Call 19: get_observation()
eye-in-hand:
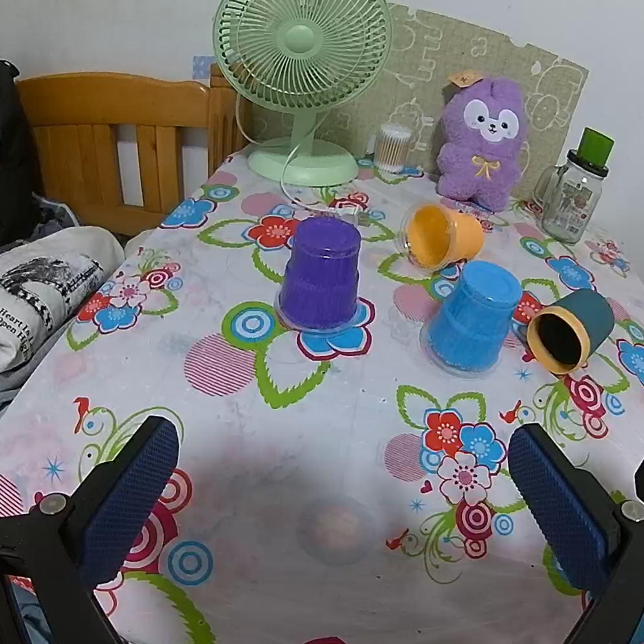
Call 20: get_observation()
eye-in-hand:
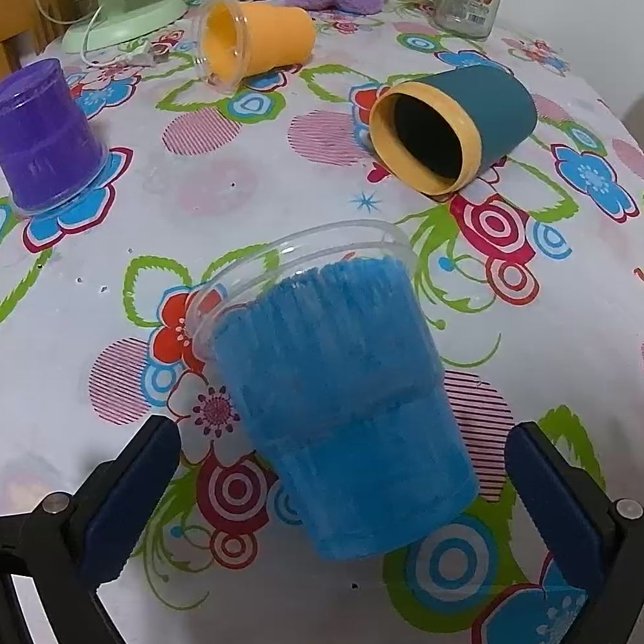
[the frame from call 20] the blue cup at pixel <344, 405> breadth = 0.057 meters
